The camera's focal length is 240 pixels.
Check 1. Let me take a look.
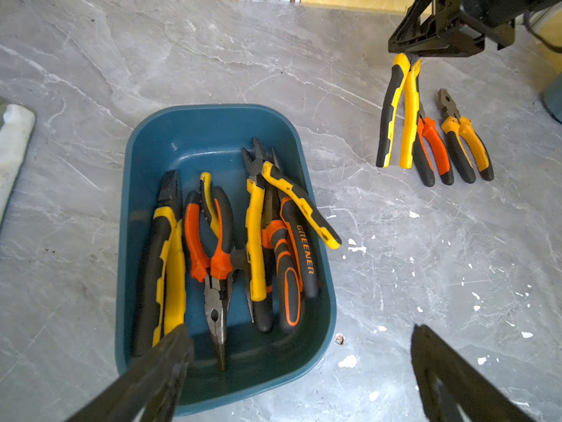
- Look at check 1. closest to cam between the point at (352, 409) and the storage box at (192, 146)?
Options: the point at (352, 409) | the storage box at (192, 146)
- the point at (352, 409)
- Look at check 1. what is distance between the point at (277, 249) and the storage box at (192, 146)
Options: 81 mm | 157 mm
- 157 mm
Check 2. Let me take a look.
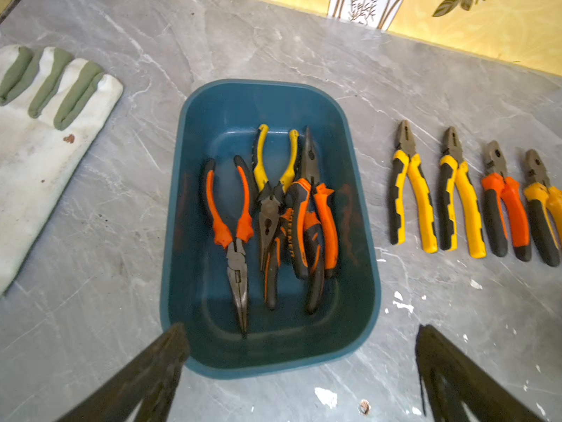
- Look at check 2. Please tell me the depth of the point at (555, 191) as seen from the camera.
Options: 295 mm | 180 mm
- 295 mm
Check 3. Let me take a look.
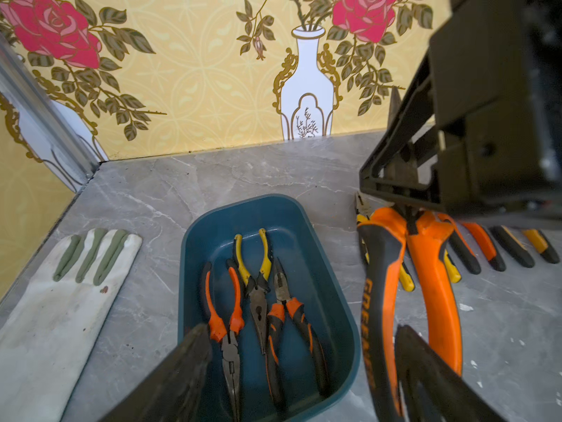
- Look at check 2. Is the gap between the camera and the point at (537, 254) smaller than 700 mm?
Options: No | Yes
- Yes
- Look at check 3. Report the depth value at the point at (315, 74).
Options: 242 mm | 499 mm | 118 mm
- 499 mm
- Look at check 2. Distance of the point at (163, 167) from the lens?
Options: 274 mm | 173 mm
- 274 mm
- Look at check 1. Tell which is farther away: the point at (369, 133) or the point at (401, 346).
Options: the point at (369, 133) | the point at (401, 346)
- the point at (369, 133)
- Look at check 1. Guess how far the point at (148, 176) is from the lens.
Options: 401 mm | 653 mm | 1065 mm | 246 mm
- 246 mm
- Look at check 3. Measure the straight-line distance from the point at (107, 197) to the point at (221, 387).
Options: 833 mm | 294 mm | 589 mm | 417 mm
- 417 mm
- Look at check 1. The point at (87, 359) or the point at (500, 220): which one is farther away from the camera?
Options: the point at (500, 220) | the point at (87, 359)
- the point at (500, 220)
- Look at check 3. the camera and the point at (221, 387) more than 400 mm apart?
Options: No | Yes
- No
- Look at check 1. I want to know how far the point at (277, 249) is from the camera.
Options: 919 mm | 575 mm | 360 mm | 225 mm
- 225 mm
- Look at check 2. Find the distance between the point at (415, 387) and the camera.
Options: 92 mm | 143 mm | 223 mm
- 223 mm
